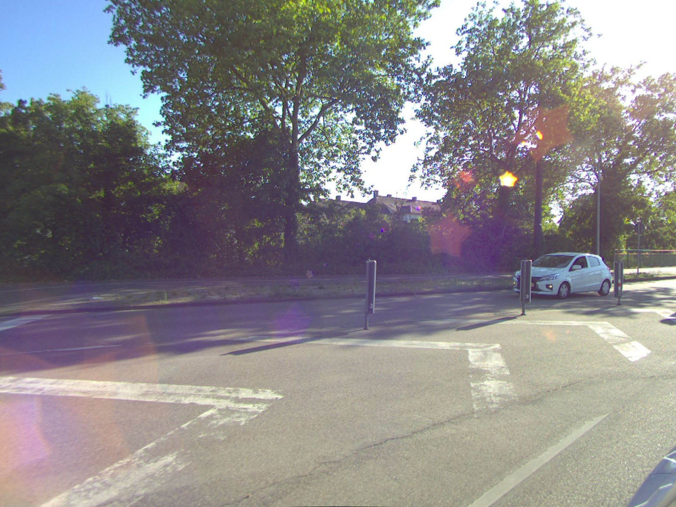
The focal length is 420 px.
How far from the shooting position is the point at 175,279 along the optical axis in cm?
1587

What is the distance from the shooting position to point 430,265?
2210 centimetres

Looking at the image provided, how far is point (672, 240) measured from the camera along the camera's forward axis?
44.9m

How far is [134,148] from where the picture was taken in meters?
18.6

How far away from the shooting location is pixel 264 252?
19.5 meters

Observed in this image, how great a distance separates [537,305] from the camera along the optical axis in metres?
11.3

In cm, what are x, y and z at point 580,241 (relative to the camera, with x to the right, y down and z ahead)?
(1829, -88, 3157)

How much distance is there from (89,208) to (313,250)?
967 centimetres

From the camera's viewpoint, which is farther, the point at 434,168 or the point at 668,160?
the point at 668,160

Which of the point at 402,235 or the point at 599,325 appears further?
the point at 402,235

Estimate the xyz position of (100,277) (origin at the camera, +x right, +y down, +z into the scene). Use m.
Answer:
(-9.17, 0.89, 16.23)

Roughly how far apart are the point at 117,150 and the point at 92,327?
1337 cm

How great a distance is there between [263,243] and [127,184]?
7.45 metres

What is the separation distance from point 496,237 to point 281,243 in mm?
12441

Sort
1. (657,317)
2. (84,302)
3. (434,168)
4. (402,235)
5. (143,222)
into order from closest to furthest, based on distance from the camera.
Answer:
1. (657,317)
2. (84,302)
3. (143,222)
4. (402,235)
5. (434,168)

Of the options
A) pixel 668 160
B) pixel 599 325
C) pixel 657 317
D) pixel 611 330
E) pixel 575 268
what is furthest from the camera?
pixel 668 160

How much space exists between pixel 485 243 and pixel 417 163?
5969mm

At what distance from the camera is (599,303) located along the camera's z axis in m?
11.8

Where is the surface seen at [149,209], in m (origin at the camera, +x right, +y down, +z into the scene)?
(-9.15, -2.06, 20.45)

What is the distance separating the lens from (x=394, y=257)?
22.3 metres

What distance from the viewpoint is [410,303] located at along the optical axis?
11.8 metres

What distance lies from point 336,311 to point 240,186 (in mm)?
9888

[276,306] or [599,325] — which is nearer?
[599,325]
